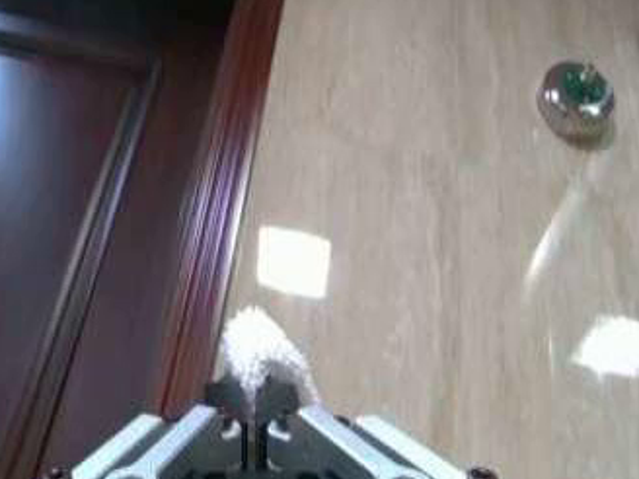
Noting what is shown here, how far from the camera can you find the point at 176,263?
2.220 ft

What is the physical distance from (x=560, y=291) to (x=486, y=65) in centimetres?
27.7

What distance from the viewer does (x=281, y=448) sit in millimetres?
190

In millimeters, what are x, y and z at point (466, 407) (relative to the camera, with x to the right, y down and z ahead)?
(140, 123, 664)

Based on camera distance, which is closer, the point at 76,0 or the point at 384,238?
the point at 384,238

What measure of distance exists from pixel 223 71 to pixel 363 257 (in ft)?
0.89

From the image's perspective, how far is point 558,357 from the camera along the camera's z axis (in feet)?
2.32

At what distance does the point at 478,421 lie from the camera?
659 mm

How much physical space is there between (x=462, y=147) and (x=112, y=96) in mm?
519

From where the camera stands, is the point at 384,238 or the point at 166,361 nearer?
the point at 166,361

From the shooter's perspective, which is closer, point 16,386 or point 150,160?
point 16,386

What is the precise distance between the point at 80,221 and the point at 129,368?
7.49 inches

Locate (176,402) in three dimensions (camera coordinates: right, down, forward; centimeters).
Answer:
(-14.1, 11.8, 60.5)

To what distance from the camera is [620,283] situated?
0.77 meters

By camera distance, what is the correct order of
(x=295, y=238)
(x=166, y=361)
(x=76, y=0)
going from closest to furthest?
(x=166, y=361) → (x=295, y=238) → (x=76, y=0)

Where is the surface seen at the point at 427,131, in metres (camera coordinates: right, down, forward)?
(0.133, -0.106, 0.838)

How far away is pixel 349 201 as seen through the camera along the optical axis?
2.523 ft

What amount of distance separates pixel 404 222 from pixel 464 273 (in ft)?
0.26

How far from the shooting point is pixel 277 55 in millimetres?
871

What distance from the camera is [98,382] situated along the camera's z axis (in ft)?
2.35

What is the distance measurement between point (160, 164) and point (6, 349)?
288mm

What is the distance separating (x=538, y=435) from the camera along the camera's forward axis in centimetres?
66.3

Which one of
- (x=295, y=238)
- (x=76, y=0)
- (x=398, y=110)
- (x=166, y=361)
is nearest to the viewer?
(x=166, y=361)
